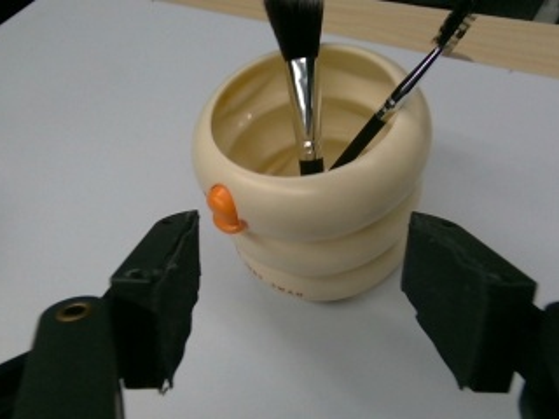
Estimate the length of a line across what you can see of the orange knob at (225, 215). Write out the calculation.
Actual span: about 2.0 cm
Opposite edges: (213, 188), (233, 232)
Span in the image = sqrt((233 - 213)^2 + (232 - 188)^2) = 48 px
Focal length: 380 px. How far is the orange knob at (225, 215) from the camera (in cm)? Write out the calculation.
Distance from the camera = focal length * actual span / span in the image = 380 * 2.0 / 48 = 15.8 cm
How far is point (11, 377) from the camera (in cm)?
6.1
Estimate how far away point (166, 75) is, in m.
0.361
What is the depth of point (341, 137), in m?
0.209
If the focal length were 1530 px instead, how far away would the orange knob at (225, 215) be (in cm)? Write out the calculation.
Distance from the camera = focal length * actual span / span in the image = 1530 * 2.0 / 48 = 63.8 cm
